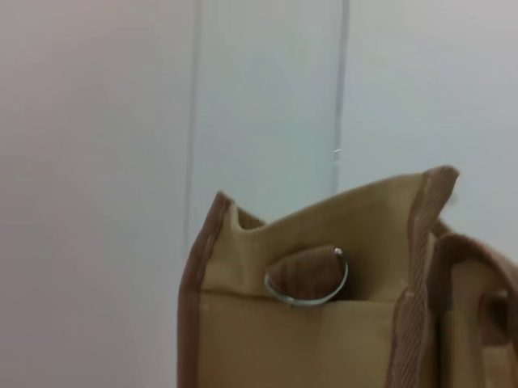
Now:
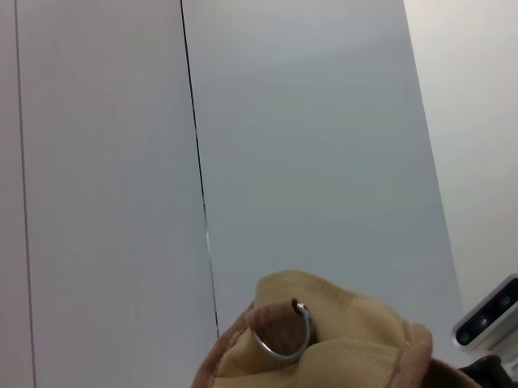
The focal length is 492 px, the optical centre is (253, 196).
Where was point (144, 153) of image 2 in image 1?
[294, 42]
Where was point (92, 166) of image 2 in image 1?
[249, 46]
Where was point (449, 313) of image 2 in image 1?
out of view
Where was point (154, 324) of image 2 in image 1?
[282, 199]
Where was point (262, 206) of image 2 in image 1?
[398, 110]
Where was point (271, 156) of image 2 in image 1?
[417, 60]
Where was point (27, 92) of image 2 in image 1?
out of view
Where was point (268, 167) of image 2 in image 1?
[411, 71]
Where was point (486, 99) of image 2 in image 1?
out of view
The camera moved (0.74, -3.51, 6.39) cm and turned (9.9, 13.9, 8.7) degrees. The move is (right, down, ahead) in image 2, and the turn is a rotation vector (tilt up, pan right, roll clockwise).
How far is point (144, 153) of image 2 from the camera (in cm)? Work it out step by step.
Same point in image 1: (294, 42)
Lens distortion: small
With the camera's turn undone = (294, 42) rotated by (-9.9, -13.9, -8.7) degrees = (158, 135)
Shift in y = 135 - 153 = -18 px
Pixels from centre = 135 - 196 = -61 px
Depth = (focal length * move down - pixels from centre * move ahead) / shift = (492 * (-3.51) - (-61) * 6.39) / (-18) = (-1726.92 - (-389.79)) / (-18) = -1337.13 / (-18) = 74.3 cm
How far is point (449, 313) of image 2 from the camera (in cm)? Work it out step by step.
Same point in image 1: out of view, so can't triangulate
Depth by eye: about 77.5 cm
